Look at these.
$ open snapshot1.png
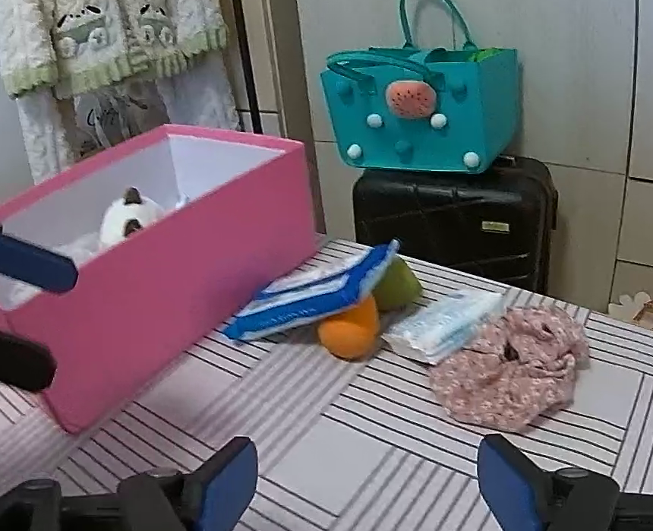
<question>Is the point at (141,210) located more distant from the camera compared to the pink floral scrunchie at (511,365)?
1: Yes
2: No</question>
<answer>1: Yes</answer>
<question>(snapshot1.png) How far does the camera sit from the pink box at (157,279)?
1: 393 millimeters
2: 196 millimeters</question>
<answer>1: 393 millimeters</answer>
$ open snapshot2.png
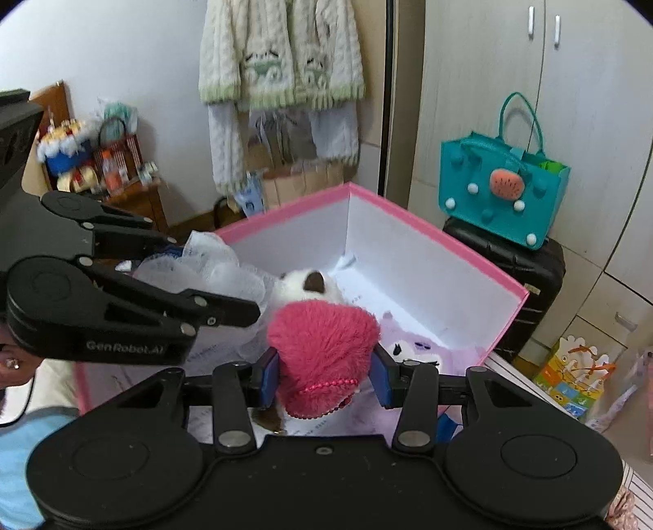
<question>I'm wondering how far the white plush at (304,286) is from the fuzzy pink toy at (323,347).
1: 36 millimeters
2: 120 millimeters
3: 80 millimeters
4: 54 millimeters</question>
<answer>2: 120 millimeters</answer>
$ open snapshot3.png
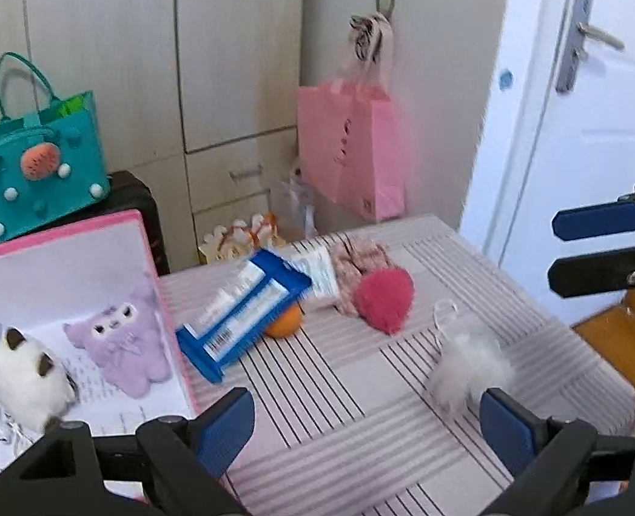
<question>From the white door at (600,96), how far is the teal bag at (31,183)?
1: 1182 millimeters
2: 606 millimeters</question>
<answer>1: 1182 millimeters</answer>
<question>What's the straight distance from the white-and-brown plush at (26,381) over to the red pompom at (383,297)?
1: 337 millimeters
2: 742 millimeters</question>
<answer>1: 337 millimeters</answer>
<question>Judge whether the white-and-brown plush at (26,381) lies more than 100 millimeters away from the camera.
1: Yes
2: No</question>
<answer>1: Yes</answer>
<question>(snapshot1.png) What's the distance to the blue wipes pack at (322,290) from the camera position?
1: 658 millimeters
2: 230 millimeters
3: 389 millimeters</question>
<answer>3: 389 millimeters</answer>
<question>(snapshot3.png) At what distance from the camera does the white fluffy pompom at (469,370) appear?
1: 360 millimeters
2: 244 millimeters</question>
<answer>1: 360 millimeters</answer>
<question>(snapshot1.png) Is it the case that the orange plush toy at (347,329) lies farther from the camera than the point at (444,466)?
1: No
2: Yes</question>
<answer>2: Yes</answer>
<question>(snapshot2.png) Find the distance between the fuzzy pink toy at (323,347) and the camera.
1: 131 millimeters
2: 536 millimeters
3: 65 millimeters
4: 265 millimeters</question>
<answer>1: 131 millimeters</answer>
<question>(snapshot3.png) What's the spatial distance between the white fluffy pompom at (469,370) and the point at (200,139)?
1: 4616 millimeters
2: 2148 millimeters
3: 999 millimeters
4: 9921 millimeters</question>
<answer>3: 999 millimeters</answer>
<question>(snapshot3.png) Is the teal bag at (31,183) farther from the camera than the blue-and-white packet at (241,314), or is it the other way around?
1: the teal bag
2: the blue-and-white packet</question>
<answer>1: the teal bag</answer>
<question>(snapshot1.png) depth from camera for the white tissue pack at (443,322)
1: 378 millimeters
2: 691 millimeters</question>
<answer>1: 378 millimeters</answer>
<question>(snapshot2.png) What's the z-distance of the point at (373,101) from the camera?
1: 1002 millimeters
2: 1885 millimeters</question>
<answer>1: 1002 millimeters</answer>
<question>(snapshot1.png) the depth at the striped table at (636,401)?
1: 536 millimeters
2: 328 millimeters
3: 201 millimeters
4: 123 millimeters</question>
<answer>2: 328 millimeters</answer>
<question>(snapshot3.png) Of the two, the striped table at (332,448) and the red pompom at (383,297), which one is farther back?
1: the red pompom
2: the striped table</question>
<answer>1: the red pompom</answer>
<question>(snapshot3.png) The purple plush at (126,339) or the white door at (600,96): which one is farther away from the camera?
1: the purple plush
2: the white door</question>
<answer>2: the white door</answer>
